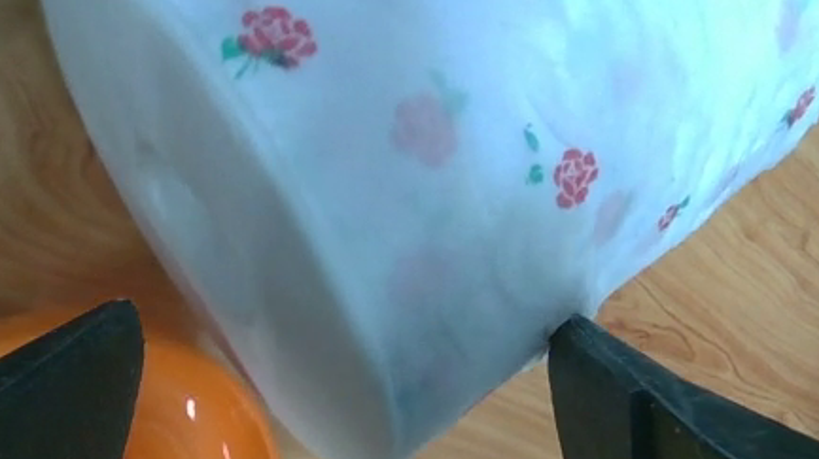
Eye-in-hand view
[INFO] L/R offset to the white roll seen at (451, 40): 16 mm right.
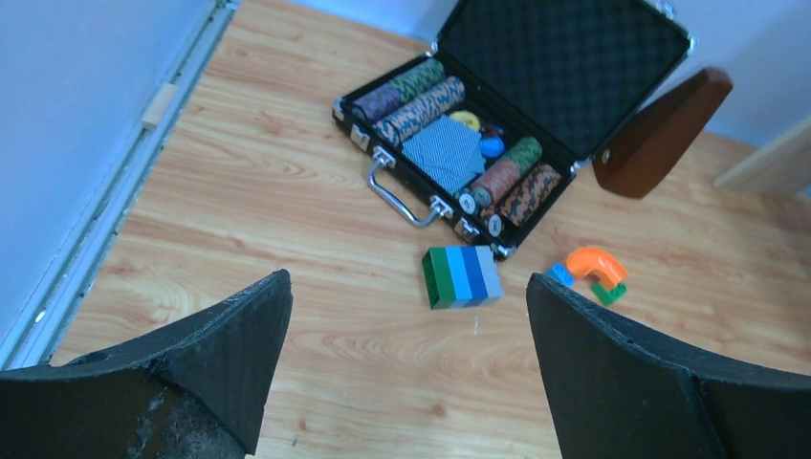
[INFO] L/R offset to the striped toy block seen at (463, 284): 56 mm right.
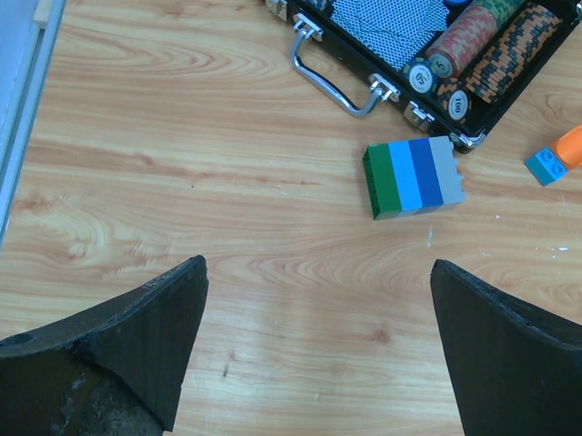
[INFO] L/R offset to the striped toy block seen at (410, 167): 79 mm right.
